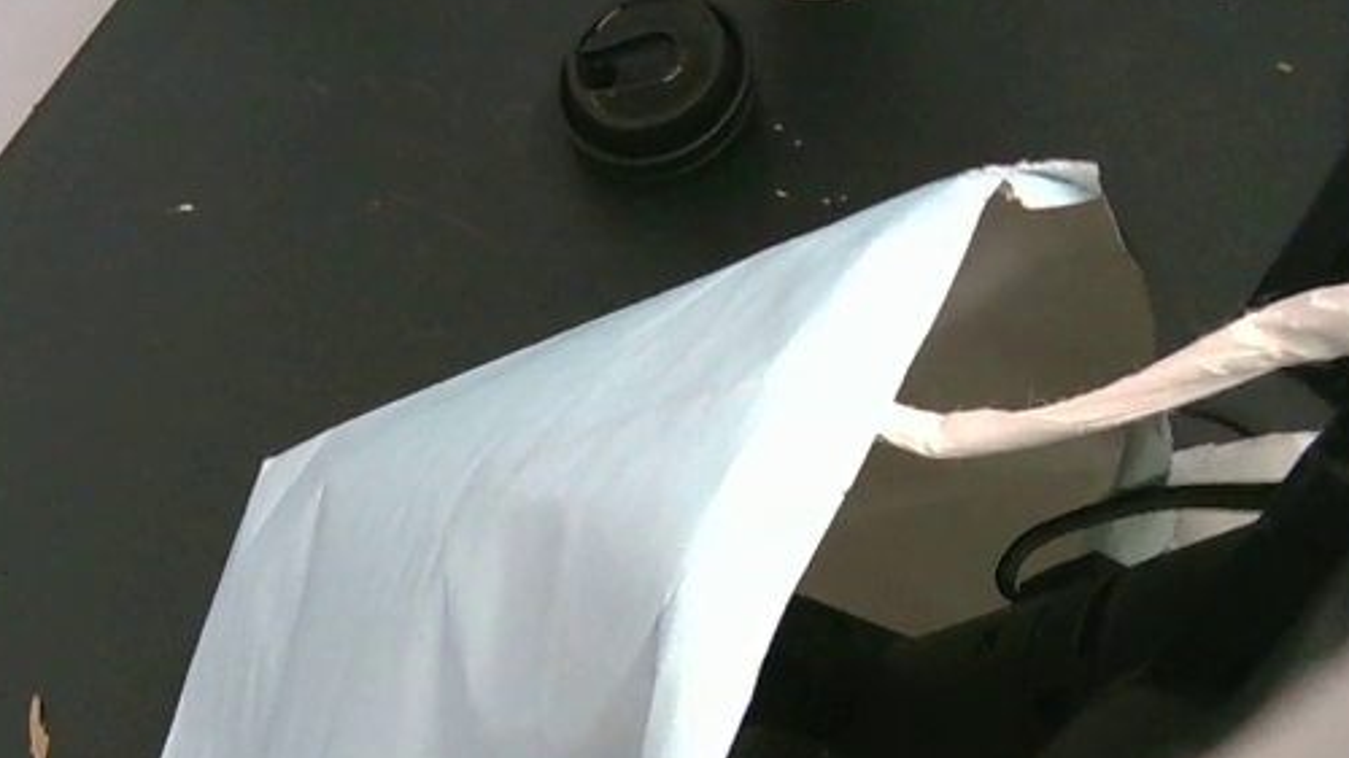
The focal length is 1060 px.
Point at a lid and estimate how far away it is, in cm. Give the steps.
Position in the image: (656, 90)
Opposite edges: (562, 86), (751, 86)
Apparent size = 751 - 562 = 189 px
Actual size ≈ 8.3 cm
Distance from the camera = focal length * actual size / apparent size = 1060 * 8.3 / 189 = 46.6 cm
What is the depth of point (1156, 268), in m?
0.407
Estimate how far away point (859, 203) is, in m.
0.453
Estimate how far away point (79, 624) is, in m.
0.442
